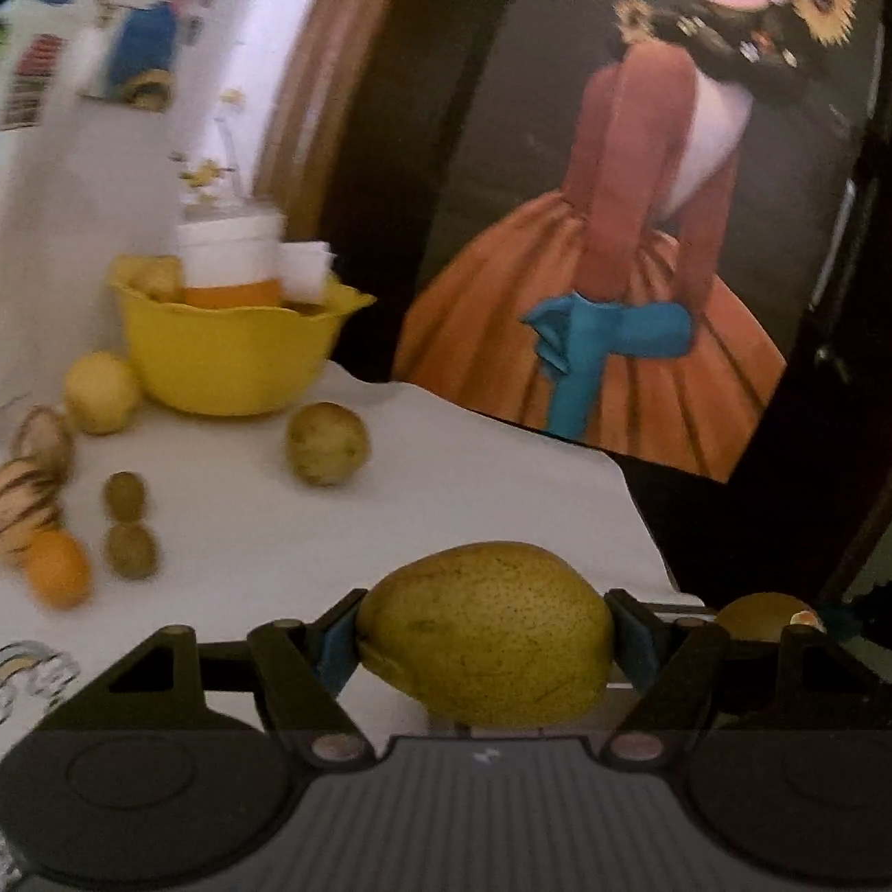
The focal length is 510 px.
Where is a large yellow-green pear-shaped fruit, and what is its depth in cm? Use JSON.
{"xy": [492, 633], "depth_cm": 11.1}
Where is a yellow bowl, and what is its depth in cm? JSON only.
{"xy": [248, 360], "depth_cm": 30.9}
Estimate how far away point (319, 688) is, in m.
0.075
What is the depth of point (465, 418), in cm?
49.2
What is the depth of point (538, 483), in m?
0.419
